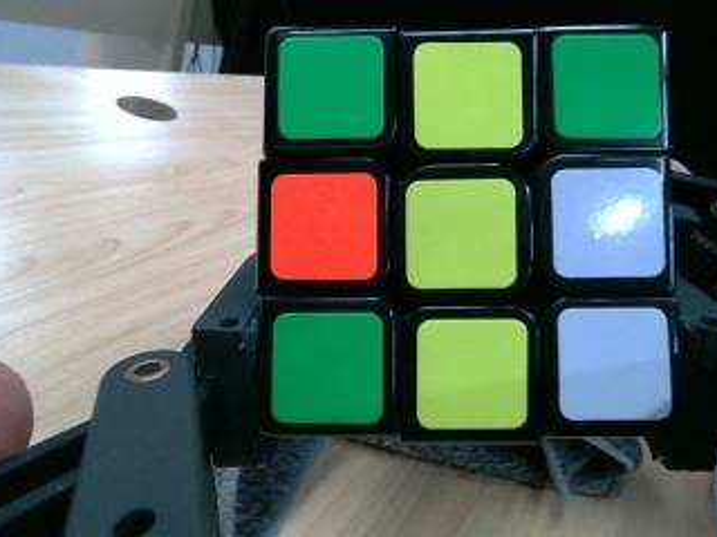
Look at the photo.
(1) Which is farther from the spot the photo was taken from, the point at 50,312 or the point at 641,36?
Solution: The point at 50,312.
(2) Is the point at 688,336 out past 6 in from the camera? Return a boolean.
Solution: False
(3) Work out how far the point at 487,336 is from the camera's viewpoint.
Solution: About 2.9 in.
